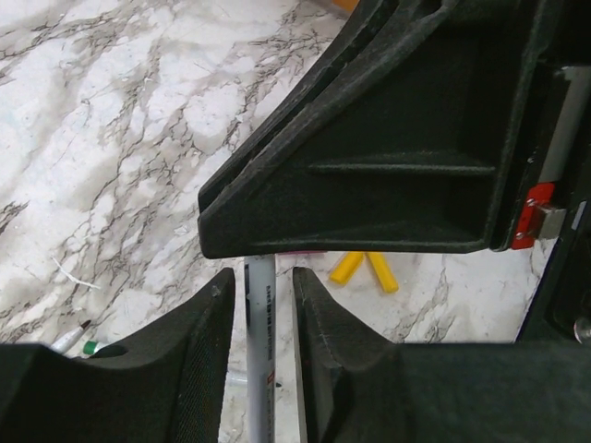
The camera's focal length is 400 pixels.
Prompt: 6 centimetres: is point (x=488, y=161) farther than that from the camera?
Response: yes

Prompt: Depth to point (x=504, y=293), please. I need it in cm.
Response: 36

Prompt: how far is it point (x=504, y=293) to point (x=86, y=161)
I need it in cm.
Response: 37

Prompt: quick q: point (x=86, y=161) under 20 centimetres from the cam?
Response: no

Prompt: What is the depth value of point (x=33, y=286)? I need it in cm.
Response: 27

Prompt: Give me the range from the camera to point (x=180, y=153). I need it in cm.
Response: 34

